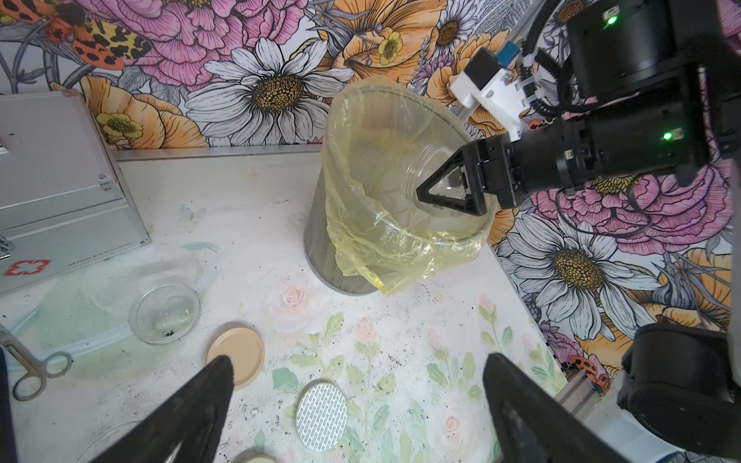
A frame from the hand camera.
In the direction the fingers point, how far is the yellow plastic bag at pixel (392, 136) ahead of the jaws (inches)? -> approximately 16.8 inches
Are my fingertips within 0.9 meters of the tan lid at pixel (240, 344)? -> yes
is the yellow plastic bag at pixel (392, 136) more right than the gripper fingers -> yes
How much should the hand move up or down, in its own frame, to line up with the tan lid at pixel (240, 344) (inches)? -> down 9.8 inches
